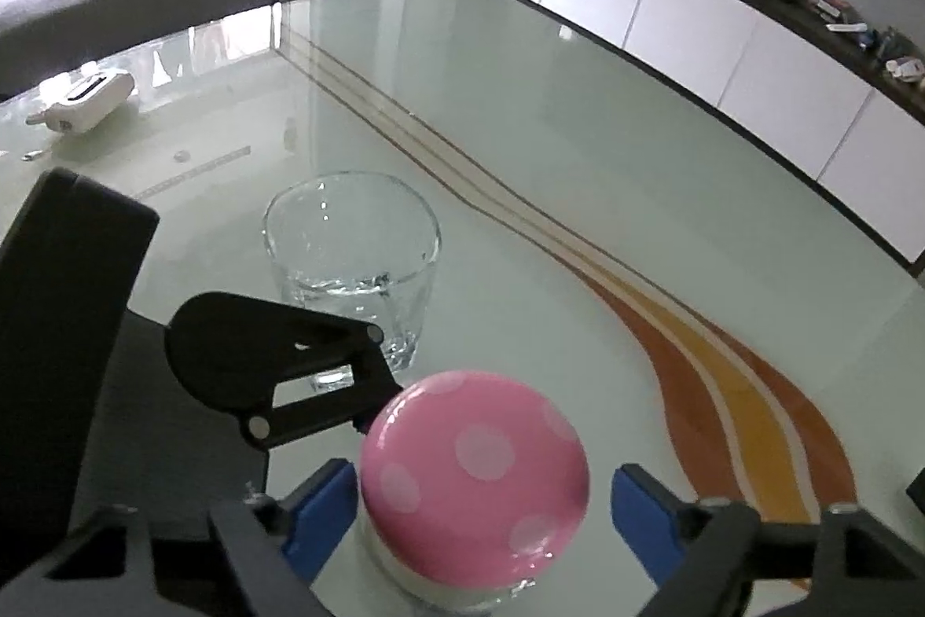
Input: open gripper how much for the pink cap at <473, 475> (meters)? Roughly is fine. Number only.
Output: 0.06
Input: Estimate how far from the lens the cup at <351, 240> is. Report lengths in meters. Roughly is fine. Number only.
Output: 0.30
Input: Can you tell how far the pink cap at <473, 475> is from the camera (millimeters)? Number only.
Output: 145
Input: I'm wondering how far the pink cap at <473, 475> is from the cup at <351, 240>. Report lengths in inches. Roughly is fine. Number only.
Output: 7
